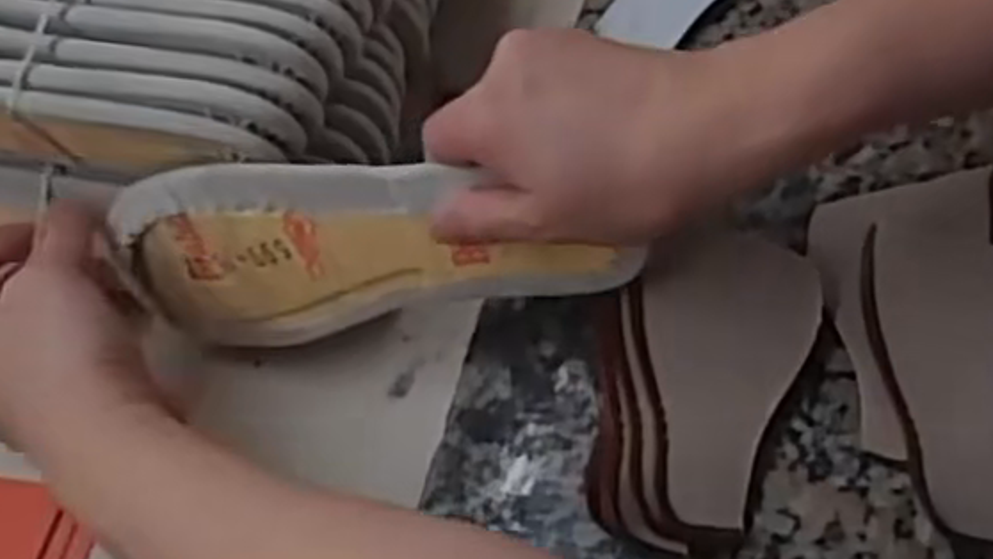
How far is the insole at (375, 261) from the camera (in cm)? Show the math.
Endpoints: (114, 254), (647, 254)
Actual span ≈ 20.5 cm
Apparent span = 647 − 114 = 533 px
Focal length ≈ 1140 px
Distance = focal length × actual span / apparent span = 1140 × 20.5 / 533 = 43.8 cm
